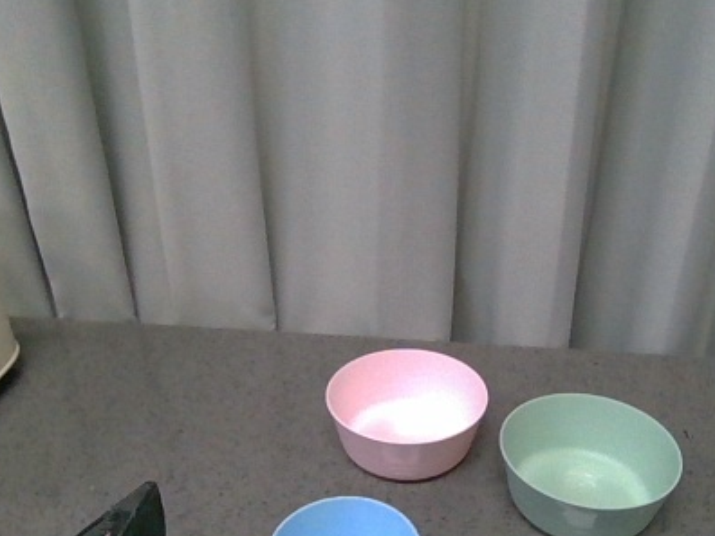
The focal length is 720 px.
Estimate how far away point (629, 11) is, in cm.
56.5
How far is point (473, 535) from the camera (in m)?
0.473
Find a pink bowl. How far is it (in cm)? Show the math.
Position in the image: (407, 408)
Edge pixels: (331, 414), (482, 414)
Size in the image = 482 - 331 = 151 px
Real size ≈ 11.3 cm
Distance from the camera = focal length · real size / size in the image = 720 · 11.3 / 151 = 53.9 cm
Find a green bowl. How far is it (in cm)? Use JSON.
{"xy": [591, 462], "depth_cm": 52.6}
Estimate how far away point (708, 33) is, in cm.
54.5
